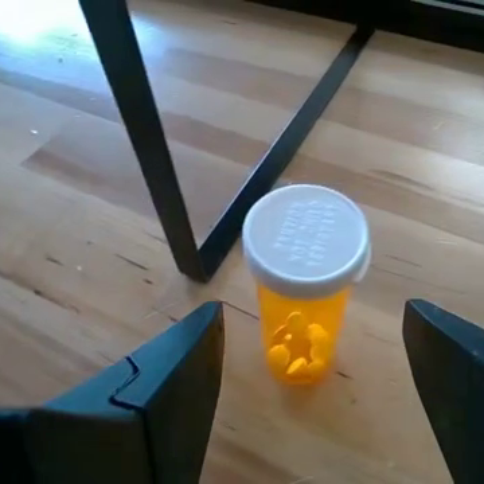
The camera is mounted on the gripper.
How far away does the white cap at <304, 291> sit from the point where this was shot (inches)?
3.3 inches
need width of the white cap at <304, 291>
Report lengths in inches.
1.0 inches
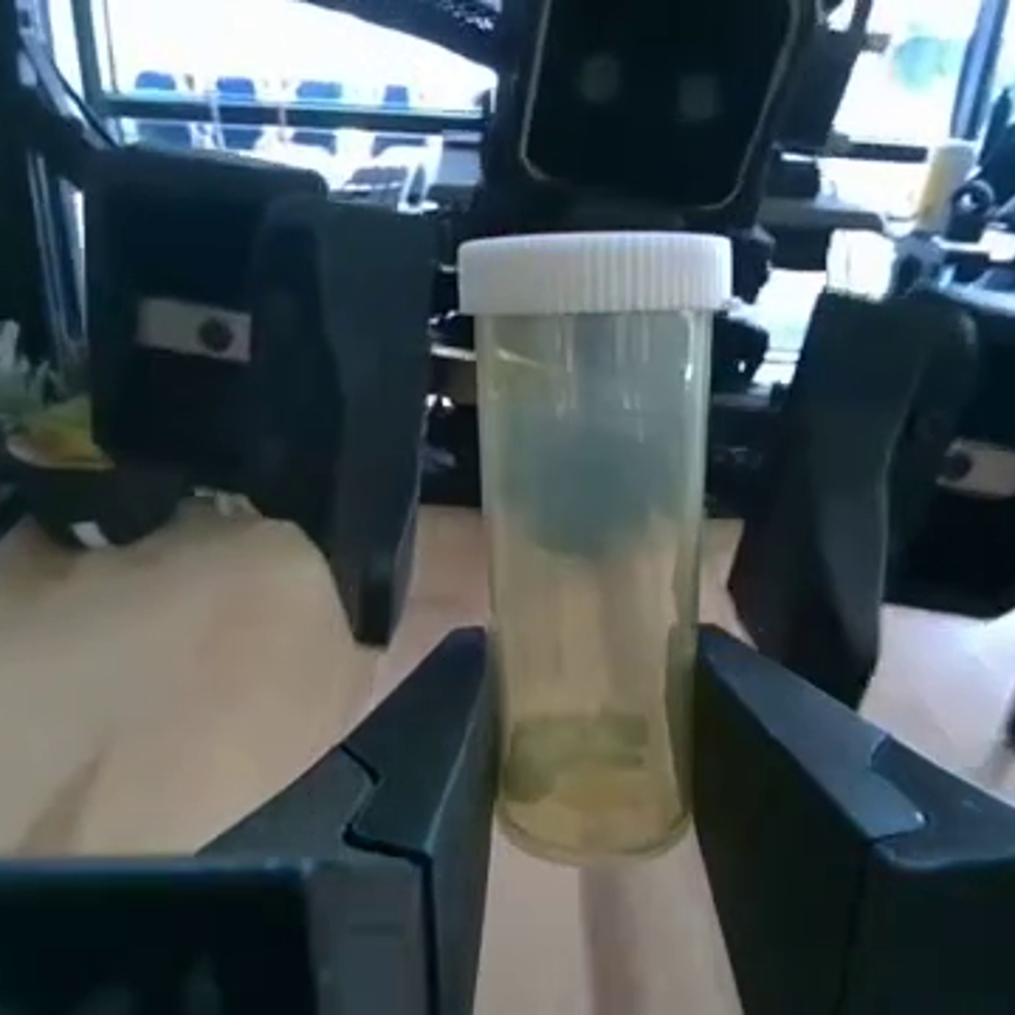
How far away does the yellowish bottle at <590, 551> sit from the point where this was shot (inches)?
3.5 inches
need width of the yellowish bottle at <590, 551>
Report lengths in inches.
0.9 inches
